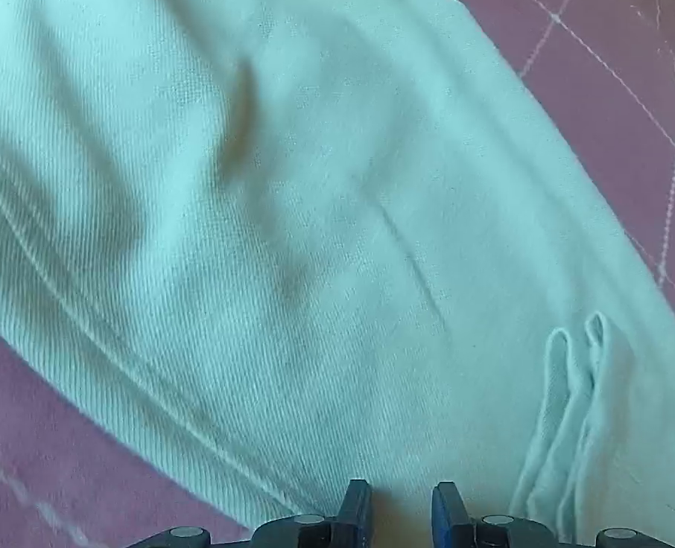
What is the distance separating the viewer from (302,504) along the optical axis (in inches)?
5.65

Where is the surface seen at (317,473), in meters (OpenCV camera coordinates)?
(-0.006, 0.055, 0.149)

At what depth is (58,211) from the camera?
0.142 m

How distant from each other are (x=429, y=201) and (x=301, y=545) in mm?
156

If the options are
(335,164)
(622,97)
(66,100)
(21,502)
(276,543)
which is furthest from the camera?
(622,97)

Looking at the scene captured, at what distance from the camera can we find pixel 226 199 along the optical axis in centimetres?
16.9

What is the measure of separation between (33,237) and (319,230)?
92mm

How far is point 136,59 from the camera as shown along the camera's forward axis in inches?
6.84

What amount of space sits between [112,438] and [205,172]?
83mm

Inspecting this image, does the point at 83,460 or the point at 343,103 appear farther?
the point at 343,103

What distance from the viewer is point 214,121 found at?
177 millimetres

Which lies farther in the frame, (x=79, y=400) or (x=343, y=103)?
(x=343, y=103)

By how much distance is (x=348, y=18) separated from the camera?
0.248m

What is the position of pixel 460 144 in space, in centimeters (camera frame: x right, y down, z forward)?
(5.4, -6.0, 24.5)

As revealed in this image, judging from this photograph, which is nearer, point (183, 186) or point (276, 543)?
point (276, 543)

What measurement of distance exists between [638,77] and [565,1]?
0.107 metres

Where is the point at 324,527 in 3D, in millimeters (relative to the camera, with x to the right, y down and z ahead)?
(-3, 49, 101)

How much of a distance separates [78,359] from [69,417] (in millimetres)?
19

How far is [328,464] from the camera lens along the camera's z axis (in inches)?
5.98

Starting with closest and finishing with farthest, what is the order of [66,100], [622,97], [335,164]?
[66,100], [335,164], [622,97]

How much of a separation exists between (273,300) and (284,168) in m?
0.052

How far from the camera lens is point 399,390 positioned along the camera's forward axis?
6.86 inches

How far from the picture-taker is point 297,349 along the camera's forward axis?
0.163m
